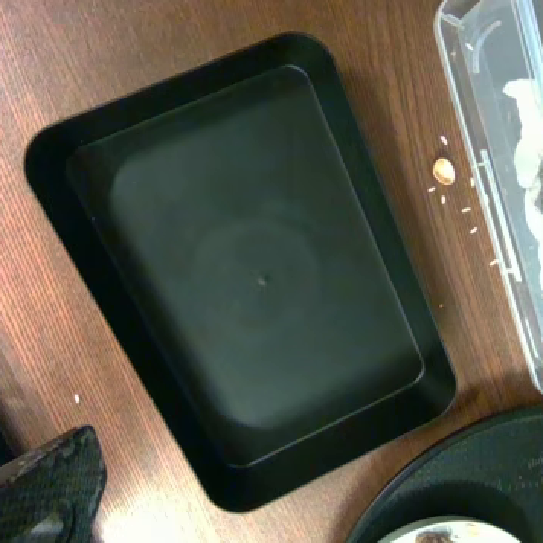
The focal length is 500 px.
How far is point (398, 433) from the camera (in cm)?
36.2
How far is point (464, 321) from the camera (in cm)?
38.8
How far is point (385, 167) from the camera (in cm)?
35.3
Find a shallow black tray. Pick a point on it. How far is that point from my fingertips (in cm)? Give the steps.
Where the fingertips would meet: at (343, 451), depth ≈ 9.5 cm
Shallow black tray: at (205, 183), depth ≈ 32.8 cm
Forward = object depth - fingertip depth = 32.8 - 9.5 = 23.3 cm
Right of the fingertips ≈ -9.4 cm
Down from the fingertips ≈ -9.5 cm
Distance = √(forward² + right² + down²) = √(23.3² + (-9.4)² + (-9.5)²) = 26.9 cm
